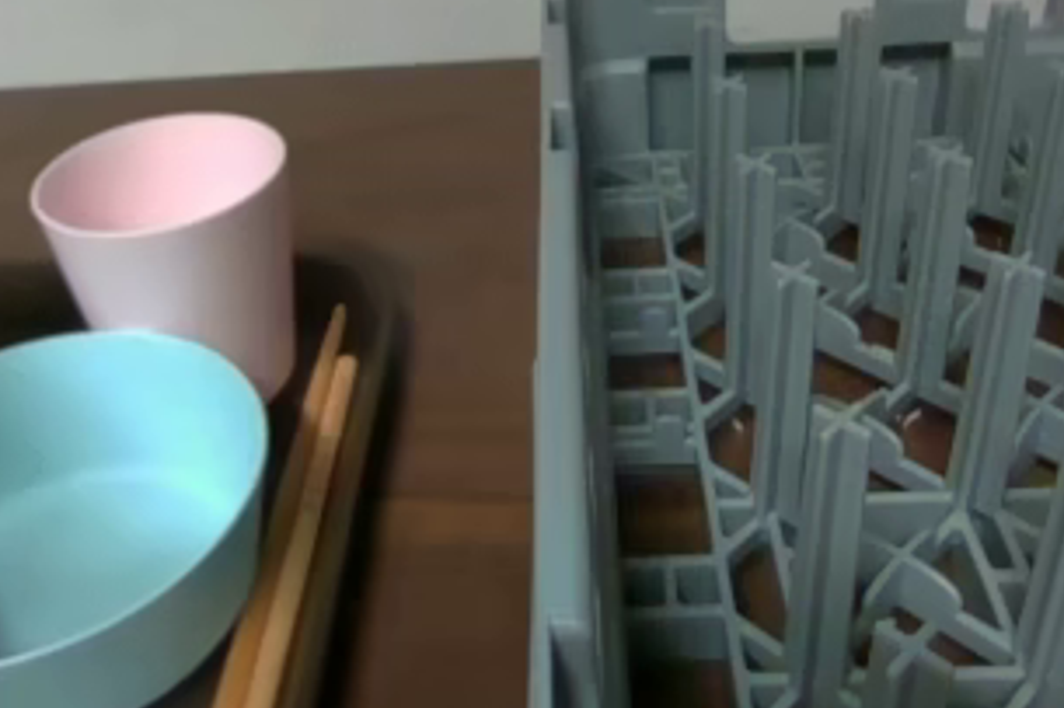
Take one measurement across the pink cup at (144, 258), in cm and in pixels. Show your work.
Actual size ~ 6.9 cm
Edges: (57, 258), (291, 258)
Apparent size = 291 - 57 = 234 px
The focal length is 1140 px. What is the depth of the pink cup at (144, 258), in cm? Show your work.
Distance from the camera = focal length * actual size / apparent size = 1140 * 6.9 / 234 = 33.6 cm
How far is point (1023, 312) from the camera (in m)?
0.27
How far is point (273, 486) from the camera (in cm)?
34.4
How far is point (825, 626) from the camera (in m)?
0.25
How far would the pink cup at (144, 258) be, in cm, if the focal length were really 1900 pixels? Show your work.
Distance from the camera = focal length * actual size / apparent size = 1900 * 6.9 / 234 = 56.0 cm
